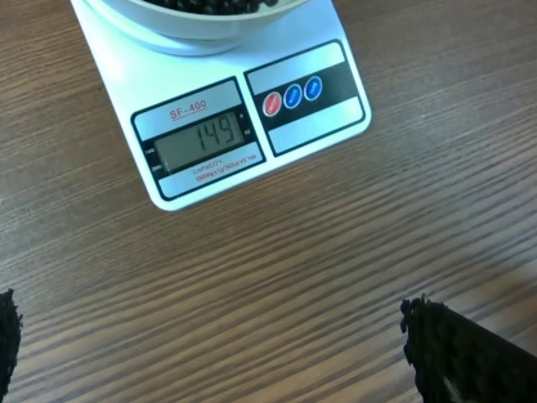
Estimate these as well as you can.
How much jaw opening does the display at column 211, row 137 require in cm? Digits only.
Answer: 2.0
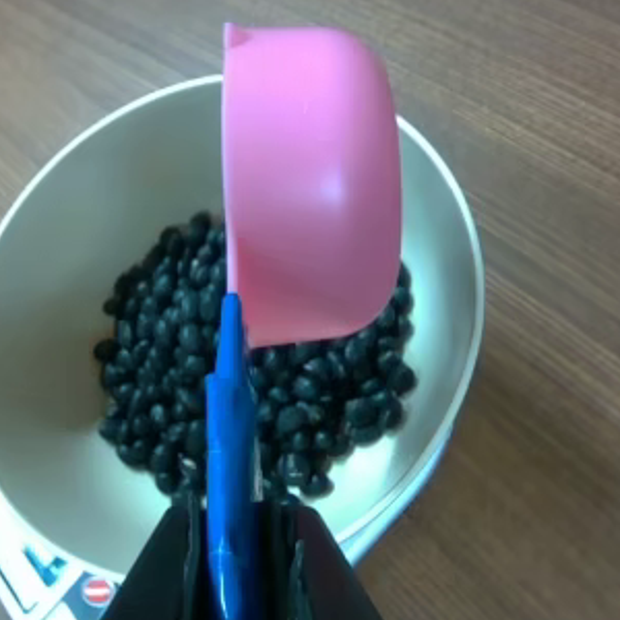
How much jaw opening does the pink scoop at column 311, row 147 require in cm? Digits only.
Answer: 3.4
